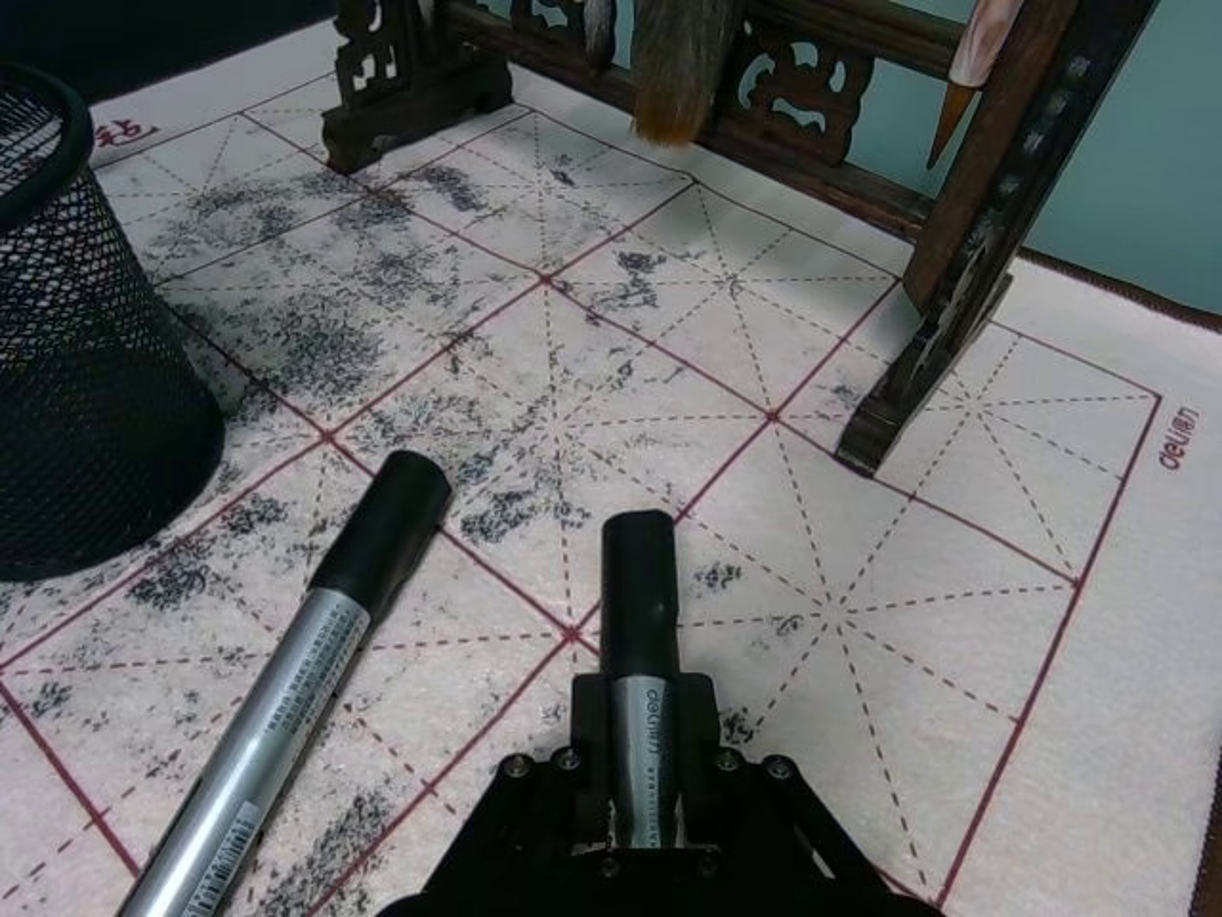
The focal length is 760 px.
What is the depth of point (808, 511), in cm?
21.8
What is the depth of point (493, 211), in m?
0.31
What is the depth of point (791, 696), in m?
0.18
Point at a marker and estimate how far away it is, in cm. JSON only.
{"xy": [384, 539], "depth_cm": 18.8}
